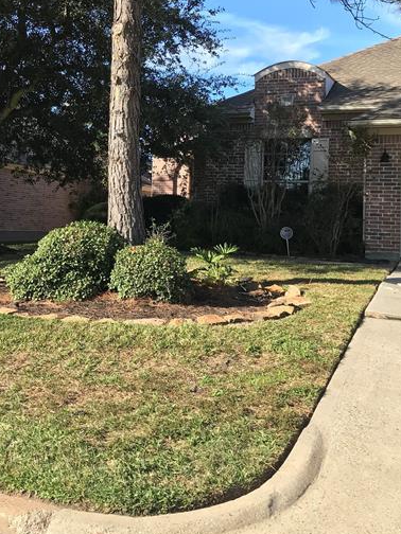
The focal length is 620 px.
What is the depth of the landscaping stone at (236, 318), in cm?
630.9
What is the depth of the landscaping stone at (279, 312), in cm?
661.3
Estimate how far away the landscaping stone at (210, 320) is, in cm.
614.1
